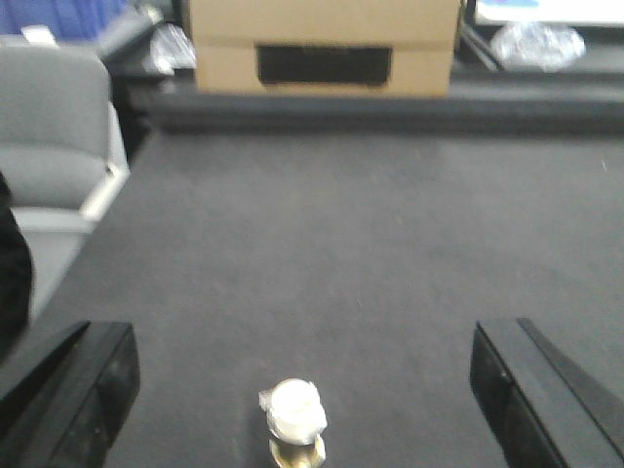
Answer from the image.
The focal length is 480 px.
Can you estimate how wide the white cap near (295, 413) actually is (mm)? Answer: 39
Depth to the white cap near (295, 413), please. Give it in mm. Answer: 340
